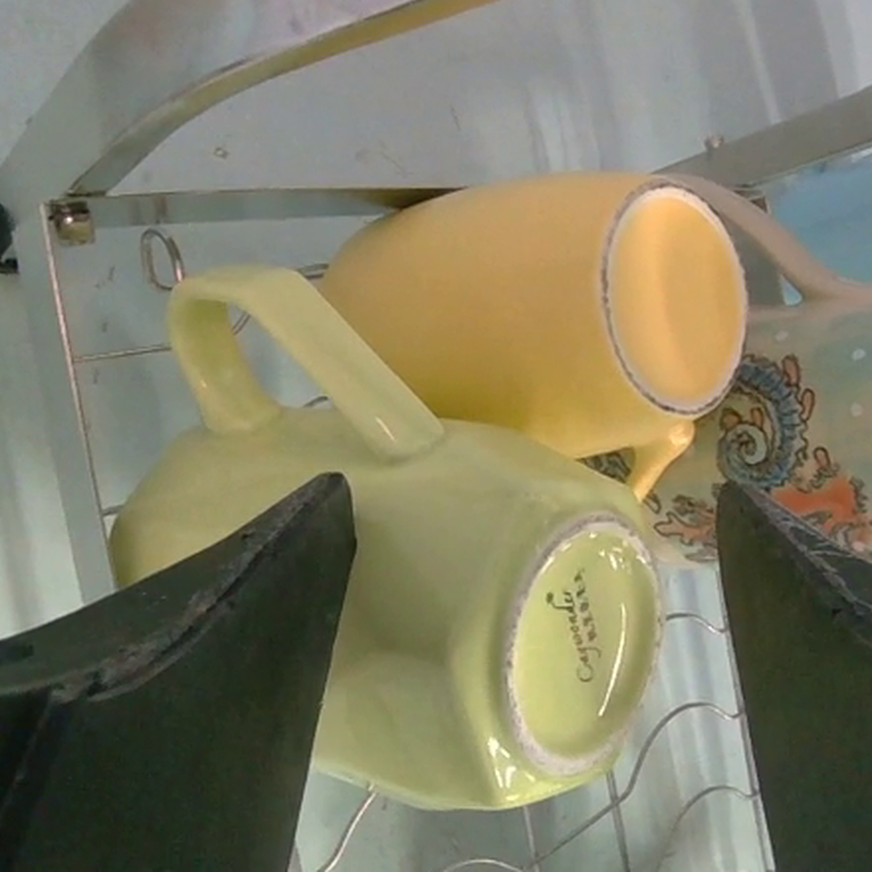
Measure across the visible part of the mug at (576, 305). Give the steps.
True span ≈ 10.5 cm
Edge pixels: (373, 223), (733, 369)
Span in the image = sqrt((733 - 373)^2 + (369 - 223)^2) = 388 px
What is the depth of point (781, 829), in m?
0.112
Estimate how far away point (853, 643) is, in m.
0.086
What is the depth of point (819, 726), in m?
0.097
